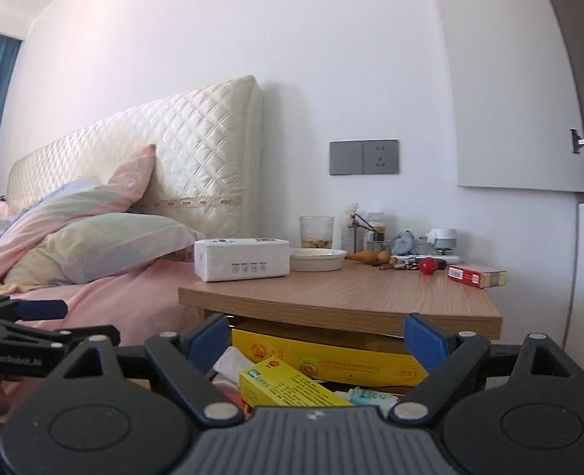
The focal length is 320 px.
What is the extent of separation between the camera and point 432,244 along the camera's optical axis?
2.111 feet

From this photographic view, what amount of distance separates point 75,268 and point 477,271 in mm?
623

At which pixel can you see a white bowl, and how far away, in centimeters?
[318,259], 54.8 centimeters

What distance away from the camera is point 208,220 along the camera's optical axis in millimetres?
759

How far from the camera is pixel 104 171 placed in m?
0.86

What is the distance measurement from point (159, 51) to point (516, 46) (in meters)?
1.16

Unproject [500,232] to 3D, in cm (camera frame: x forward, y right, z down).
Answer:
(63.3, 47.6, -1.2)

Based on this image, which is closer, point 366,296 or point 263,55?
point 366,296

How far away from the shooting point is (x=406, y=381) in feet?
1.11

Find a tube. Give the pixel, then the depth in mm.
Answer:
(368, 395), 320 mm

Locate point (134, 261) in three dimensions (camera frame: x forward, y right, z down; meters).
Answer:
(0.525, -0.278, 0.041)

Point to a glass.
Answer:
(315, 231)

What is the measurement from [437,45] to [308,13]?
1.247 feet

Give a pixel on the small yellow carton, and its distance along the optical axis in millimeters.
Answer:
[289,382], 305 millimeters

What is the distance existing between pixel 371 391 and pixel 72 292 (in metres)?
0.43

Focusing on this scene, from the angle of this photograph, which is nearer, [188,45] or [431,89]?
[431,89]

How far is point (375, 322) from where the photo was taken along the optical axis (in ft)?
1.01

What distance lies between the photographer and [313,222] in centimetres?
69.1

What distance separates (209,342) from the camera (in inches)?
4.37

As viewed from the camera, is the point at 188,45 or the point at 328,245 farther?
the point at 188,45

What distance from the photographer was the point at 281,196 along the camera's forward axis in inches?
33.09
